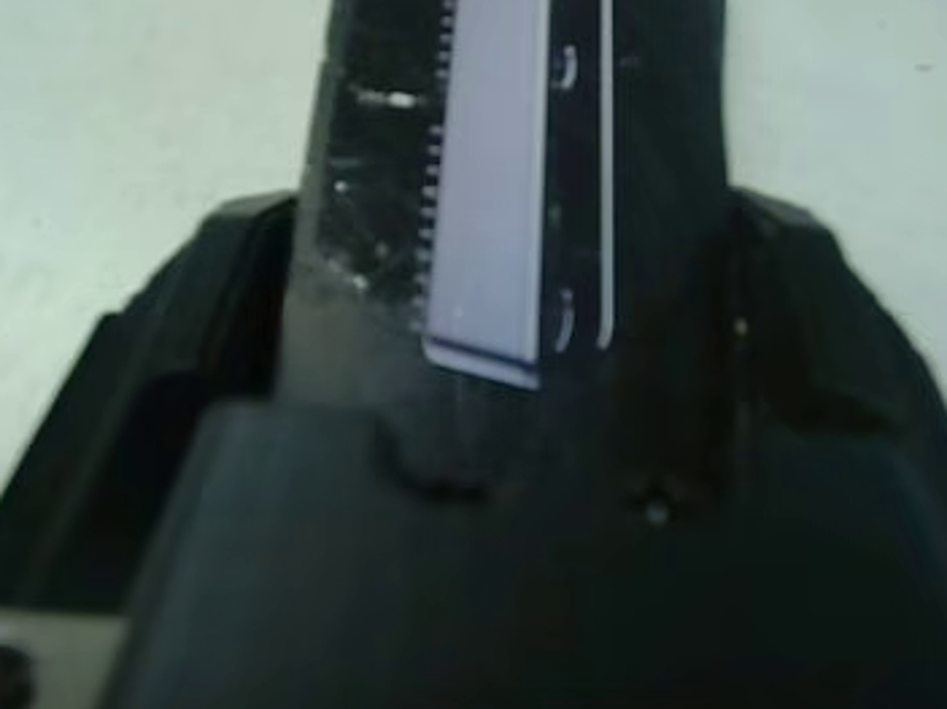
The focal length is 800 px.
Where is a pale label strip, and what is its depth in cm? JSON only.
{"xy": [503, 98], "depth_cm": 10.9}
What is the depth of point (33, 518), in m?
0.07
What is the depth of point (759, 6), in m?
0.19
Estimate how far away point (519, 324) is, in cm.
9.6
